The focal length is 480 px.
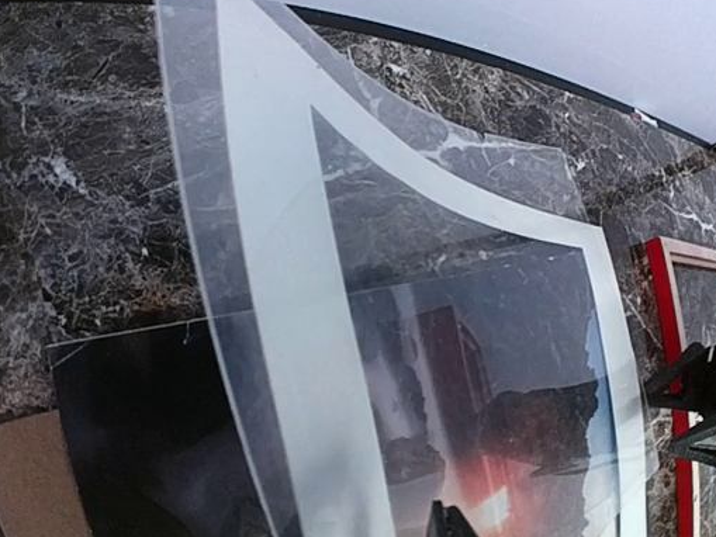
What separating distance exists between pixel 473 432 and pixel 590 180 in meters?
0.277

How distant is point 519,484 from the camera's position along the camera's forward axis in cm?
27.7

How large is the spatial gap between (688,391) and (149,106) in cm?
47.2

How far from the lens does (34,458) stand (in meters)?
0.161

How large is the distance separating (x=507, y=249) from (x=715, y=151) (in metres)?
0.780

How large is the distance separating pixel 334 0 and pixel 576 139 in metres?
0.262

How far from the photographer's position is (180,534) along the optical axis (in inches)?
7.16

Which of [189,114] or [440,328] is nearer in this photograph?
[189,114]

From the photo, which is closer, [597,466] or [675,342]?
[597,466]

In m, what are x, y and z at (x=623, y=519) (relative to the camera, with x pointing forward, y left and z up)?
(0.322, -0.221, -0.209)

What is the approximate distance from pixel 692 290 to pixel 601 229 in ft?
0.683

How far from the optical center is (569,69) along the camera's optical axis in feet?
1.471

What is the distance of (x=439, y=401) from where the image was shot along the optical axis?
26.2cm

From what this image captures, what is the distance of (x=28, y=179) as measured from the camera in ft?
0.629

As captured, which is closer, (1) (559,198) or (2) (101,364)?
(2) (101,364)

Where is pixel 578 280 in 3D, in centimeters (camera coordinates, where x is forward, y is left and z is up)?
(36.2, -17.8, -0.9)

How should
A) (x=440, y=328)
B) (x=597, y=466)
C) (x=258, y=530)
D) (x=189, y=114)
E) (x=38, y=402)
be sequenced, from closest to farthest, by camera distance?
1. (x=38, y=402)
2. (x=258, y=530)
3. (x=189, y=114)
4. (x=440, y=328)
5. (x=597, y=466)

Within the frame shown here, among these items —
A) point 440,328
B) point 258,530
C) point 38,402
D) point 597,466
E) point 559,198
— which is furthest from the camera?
point 559,198

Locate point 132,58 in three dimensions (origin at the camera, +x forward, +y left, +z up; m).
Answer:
(0.232, 0.126, 0.117)

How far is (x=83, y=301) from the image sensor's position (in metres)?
0.193

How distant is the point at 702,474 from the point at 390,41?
21.50 inches

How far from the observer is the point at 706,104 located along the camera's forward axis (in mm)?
573

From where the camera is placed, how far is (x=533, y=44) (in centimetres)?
40.1
